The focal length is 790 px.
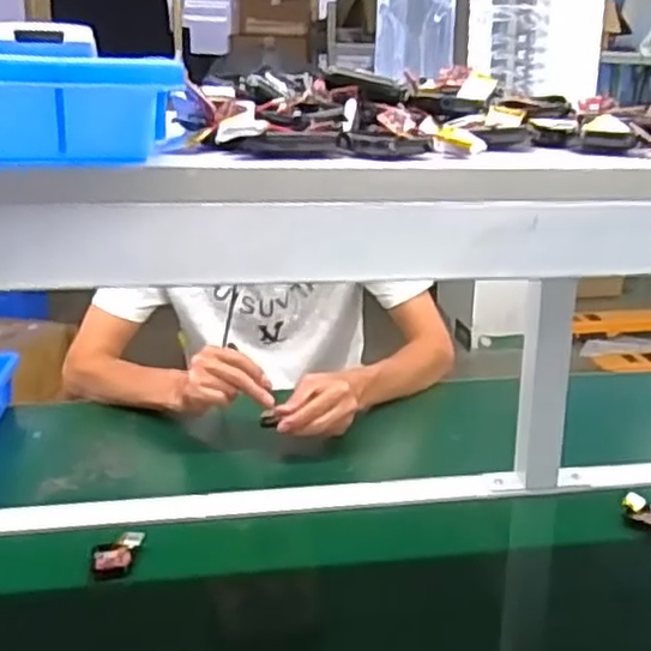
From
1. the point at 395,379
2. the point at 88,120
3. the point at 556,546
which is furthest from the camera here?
the point at 395,379

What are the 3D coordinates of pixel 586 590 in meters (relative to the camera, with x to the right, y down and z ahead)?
(0.289, 0.292, 0.880)

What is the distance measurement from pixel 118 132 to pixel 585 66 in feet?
1.815

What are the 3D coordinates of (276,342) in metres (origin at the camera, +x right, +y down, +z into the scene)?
(-0.074, 0.025, 1.225)

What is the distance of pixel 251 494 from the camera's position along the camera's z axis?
88.8 centimetres

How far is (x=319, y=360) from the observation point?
1259mm

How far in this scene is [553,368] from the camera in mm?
829

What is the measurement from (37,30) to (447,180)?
22.3 cm

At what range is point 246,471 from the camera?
1.007m

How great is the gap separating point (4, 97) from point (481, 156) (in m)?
0.226

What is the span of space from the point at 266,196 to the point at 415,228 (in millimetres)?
71

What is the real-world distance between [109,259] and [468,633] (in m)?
0.891

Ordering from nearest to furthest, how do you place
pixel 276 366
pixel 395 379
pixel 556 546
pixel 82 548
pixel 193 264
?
pixel 193 264
pixel 82 548
pixel 556 546
pixel 395 379
pixel 276 366

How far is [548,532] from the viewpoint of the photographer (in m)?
0.895

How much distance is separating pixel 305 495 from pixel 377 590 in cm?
31.1

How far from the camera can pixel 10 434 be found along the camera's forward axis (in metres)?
1.108

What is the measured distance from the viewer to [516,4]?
60.2 cm

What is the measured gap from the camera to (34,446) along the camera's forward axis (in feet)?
3.628

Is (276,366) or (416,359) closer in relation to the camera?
(416,359)

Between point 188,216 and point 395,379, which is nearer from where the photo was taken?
point 188,216

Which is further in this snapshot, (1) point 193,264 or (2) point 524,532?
(2) point 524,532

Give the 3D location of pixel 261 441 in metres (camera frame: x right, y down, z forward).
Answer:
(-0.091, 0.167, 1.164)

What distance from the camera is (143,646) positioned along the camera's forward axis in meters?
1.112
